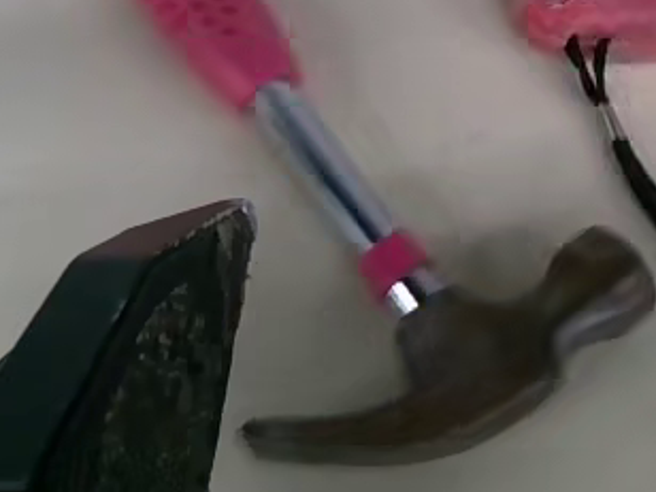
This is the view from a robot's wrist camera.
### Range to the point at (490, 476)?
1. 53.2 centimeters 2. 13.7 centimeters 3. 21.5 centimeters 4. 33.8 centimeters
2. 13.7 centimeters

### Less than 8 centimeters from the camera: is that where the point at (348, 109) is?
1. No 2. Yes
1. No

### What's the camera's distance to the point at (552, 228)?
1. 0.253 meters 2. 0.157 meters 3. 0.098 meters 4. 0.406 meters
2. 0.157 meters

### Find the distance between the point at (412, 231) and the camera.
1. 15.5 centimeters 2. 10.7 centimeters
1. 15.5 centimeters

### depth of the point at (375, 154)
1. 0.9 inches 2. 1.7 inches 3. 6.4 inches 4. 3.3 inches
3. 6.4 inches

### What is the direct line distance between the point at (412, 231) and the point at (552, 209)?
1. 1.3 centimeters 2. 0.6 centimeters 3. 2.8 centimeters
3. 2.8 centimeters

